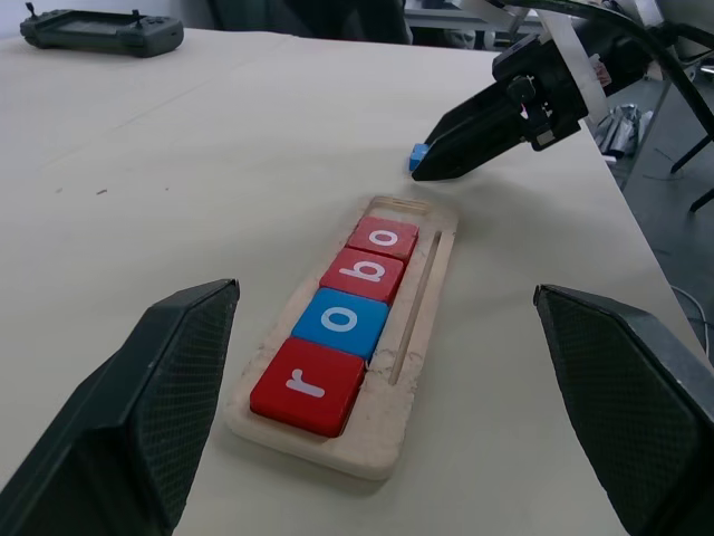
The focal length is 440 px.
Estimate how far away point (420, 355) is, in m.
0.181
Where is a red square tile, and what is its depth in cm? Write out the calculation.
Pixel: (306, 390)
Opposite edges: (264, 371), (354, 401)
Apparent size = sqrt((354 - 264)**2 + (401 - 371)**2) = 95 px
Actual size ~ 3.5 cm
Distance = focal length * actual size / apparent size = 440 * 3.5 / 95 = 16.2 cm
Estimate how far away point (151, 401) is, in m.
0.061
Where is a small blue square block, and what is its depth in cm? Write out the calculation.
Pixel: (340, 321)
Opposite edges: (307, 309), (380, 333)
Apparent size = sqrt((380 - 307)**2 + (333 - 309)**2) = 77 px
Actual size ~ 3.4 cm
Distance = focal length * actual size / apparent size = 440 * 3.4 / 77 = 19.4 cm
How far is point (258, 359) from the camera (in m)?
0.174
